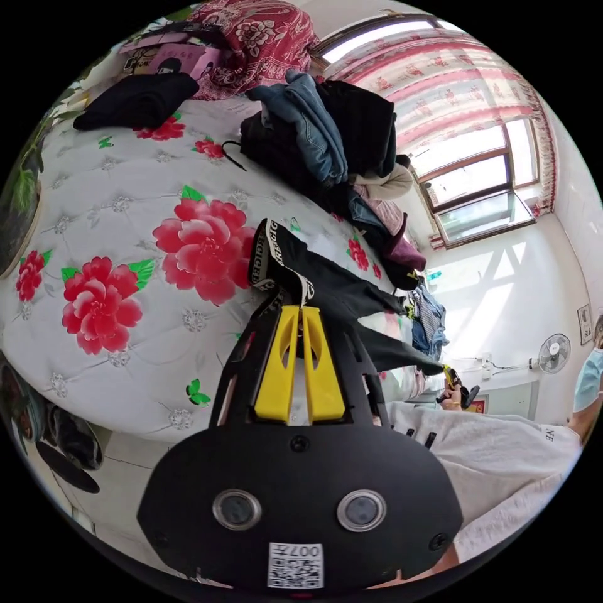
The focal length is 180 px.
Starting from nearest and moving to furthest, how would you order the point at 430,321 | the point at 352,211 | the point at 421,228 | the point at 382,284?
1. the point at 352,211
2. the point at 382,284
3. the point at 430,321
4. the point at 421,228

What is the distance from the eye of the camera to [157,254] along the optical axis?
273 millimetres

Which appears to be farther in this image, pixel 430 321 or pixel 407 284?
pixel 430 321

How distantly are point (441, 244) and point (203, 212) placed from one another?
394.2 centimetres

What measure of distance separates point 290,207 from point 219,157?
0.305 m

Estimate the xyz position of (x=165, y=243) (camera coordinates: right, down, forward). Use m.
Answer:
(-0.284, -0.128, 0.286)

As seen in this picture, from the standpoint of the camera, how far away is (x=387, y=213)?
0.845m

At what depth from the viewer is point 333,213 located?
0.812m

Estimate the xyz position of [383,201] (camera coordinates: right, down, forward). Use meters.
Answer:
(0.452, -0.580, 0.831)

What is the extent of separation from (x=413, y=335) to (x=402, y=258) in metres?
0.706

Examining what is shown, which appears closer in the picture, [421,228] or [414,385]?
[414,385]

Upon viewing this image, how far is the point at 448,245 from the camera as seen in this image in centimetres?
241.9

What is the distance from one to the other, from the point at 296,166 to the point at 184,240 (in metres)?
0.468

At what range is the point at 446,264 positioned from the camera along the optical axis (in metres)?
2.708

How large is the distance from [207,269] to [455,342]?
3.566 metres

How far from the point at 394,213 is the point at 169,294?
1.112m

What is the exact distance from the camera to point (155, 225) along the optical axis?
27.1 cm

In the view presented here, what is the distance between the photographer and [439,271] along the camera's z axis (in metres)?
2.827

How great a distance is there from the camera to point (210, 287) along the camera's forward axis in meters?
0.344

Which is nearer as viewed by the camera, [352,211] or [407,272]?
[352,211]

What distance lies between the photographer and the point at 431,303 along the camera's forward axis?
1.686m

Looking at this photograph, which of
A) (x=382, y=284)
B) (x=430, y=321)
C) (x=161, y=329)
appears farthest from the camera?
(x=430, y=321)

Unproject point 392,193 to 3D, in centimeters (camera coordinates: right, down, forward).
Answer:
(46.9, -58.6, 74.8)
